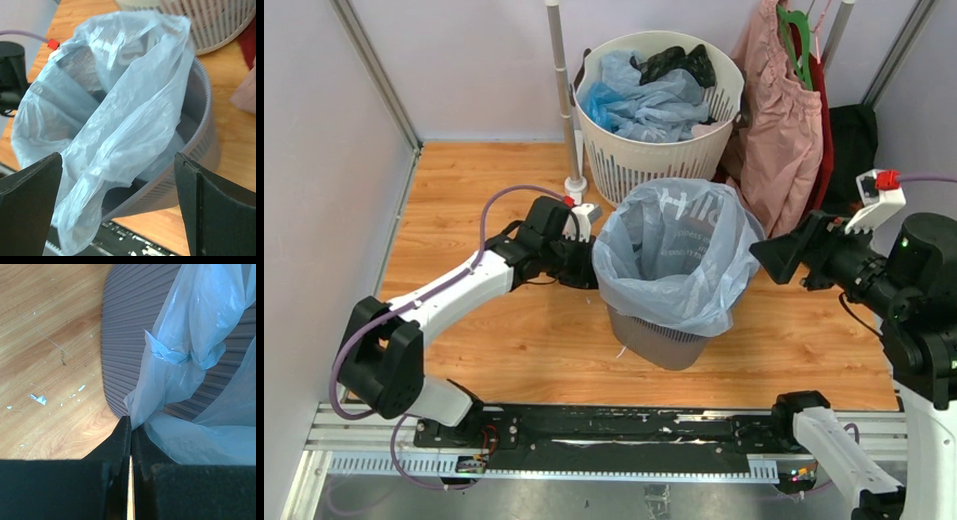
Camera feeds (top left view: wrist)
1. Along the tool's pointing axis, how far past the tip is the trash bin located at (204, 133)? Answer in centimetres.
5.8 centimetres
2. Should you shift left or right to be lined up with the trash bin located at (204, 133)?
Right
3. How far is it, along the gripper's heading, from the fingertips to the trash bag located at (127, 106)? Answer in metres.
0.083 metres
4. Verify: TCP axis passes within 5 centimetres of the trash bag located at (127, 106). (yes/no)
Yes
